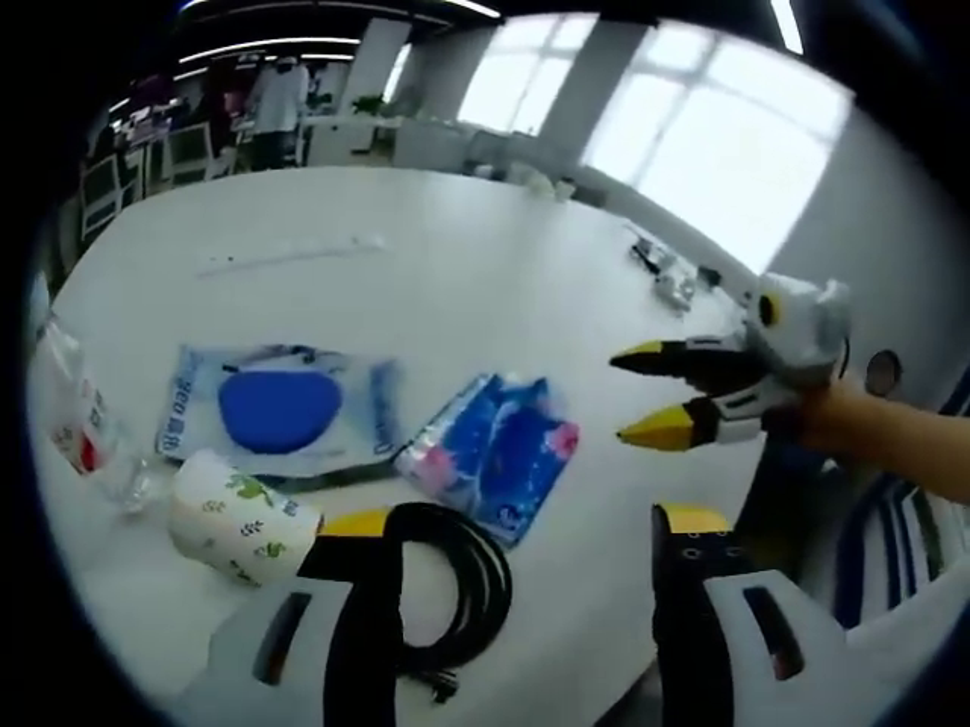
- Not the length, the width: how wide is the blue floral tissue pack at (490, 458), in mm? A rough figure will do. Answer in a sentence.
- That'd be about 111 mm.
